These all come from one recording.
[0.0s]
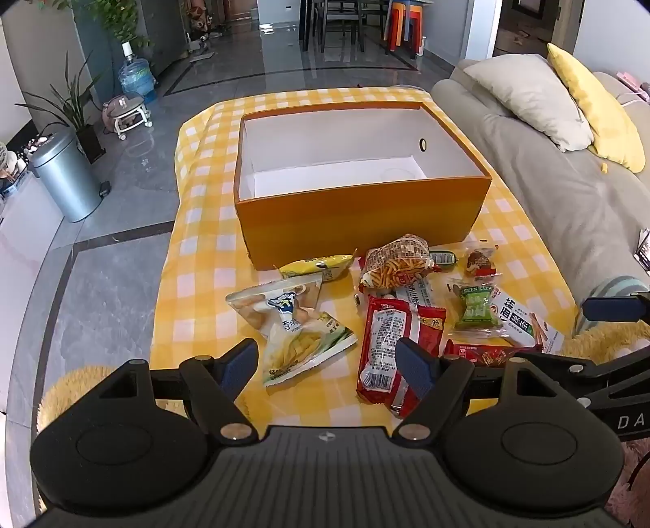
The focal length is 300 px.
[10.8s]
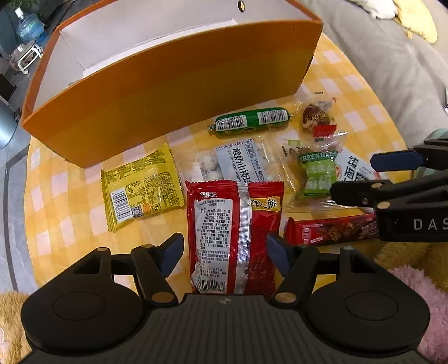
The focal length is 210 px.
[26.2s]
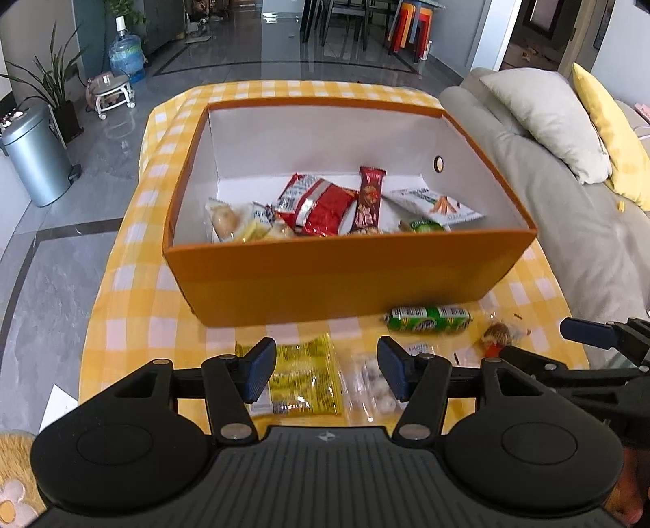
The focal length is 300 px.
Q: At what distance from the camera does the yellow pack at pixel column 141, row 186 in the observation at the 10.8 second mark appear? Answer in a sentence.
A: The range from the camera to the yellow pack at pixel column 141, row 186 in the observation at the 10.8 second mark is 0.196 meters.
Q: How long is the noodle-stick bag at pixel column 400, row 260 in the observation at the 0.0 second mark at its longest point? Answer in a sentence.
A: At its longest, the noodle-stick bag at pixel column 400, row 260 in the observation at the 0.0 second mark measures roughly 0.078 meters.
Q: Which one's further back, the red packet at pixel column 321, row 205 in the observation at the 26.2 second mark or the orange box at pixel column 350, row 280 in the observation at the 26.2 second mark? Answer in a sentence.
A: For the red packet at pixel column 321, row 205 in the observation at the 26.2 second mark versus the orange box at pixel column 350, row 280 in the observation at the 26.2 second mark, the deeper object is the red packet.
